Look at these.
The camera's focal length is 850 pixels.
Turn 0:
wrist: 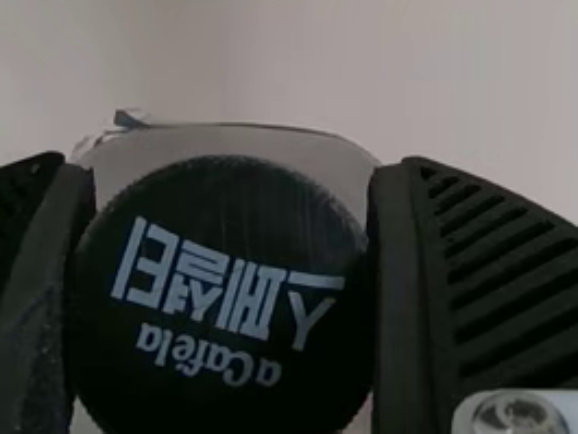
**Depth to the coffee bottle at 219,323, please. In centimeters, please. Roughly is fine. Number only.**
11

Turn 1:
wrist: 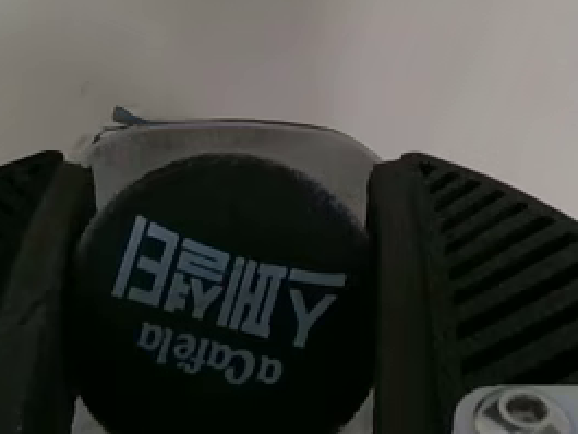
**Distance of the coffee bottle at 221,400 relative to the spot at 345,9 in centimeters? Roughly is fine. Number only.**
19

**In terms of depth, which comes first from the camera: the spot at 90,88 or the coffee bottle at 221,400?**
coffee bottle at 221,400

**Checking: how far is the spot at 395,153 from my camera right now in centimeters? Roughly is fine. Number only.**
27

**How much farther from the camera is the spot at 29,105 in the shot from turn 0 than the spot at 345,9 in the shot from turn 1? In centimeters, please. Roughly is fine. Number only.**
6

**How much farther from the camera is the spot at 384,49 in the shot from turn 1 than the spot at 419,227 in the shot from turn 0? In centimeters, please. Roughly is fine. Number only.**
17

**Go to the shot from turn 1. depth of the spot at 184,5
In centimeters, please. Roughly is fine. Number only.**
26

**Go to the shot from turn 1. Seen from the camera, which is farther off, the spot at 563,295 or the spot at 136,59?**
spot at 136,59

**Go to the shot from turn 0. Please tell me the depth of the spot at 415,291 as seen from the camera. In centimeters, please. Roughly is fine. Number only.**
10

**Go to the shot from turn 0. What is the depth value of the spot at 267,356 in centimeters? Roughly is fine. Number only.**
11

